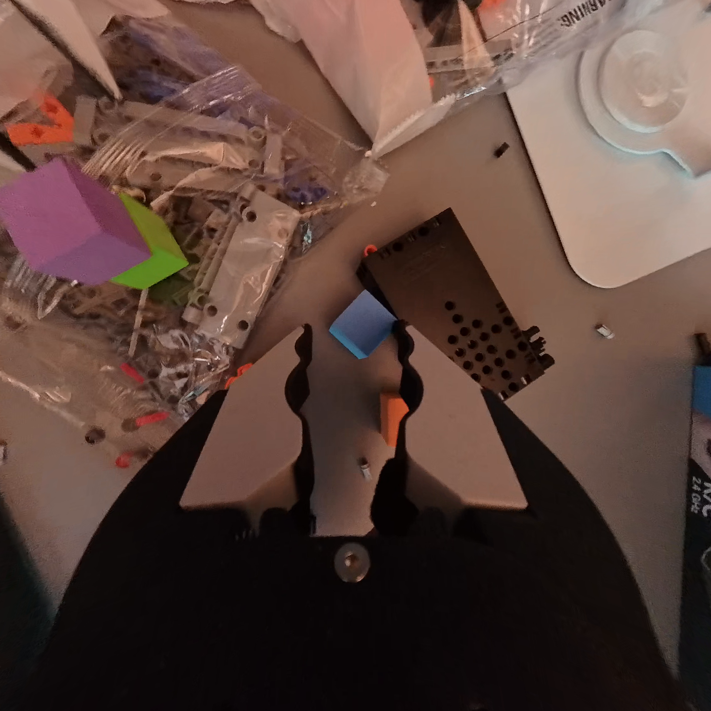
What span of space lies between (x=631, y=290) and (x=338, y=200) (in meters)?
0.201

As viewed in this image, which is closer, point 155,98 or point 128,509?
point 128,509

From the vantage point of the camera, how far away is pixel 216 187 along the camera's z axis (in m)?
0.145

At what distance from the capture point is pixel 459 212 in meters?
0.184

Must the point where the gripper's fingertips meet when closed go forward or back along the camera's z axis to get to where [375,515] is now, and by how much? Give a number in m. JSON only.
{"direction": "forward", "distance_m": 0.025}

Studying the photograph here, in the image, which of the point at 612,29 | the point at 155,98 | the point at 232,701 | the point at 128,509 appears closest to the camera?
the point at 232,701

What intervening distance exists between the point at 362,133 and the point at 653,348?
9.25 inches

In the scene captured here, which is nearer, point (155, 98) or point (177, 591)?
point (177, 591)

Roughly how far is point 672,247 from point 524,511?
246 mm

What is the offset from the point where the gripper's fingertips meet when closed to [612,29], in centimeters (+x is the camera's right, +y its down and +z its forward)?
(14.4, -16.9, 1.6)

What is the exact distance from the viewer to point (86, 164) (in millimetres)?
133

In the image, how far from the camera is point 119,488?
16.1cm

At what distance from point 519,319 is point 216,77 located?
213 mm

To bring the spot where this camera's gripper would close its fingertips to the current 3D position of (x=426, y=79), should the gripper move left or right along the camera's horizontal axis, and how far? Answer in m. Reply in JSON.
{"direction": "right", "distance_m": 0.034}

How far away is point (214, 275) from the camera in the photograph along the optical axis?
146 millimetres

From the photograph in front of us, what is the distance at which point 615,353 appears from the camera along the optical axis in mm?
197

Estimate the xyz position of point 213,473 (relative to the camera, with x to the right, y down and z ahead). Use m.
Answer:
(-0.032, 0.027, 0.067)

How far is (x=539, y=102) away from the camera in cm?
18.7

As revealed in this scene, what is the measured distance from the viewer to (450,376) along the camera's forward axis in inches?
3.87

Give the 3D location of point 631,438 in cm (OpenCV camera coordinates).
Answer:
(18.3, 5.5, 19.8)

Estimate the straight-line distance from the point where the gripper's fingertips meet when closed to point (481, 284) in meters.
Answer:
0.072

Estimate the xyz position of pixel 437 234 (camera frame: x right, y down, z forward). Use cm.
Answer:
(4.4, -6.4, 15.8)

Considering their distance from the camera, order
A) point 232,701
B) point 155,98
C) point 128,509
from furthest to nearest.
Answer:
point 155,98
point 128,509
point 232,701

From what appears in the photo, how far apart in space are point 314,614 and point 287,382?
0.061 m

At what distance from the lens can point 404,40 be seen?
0.140 metres

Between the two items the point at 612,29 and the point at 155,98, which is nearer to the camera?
the point at 155,98

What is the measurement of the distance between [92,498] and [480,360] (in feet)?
0.723
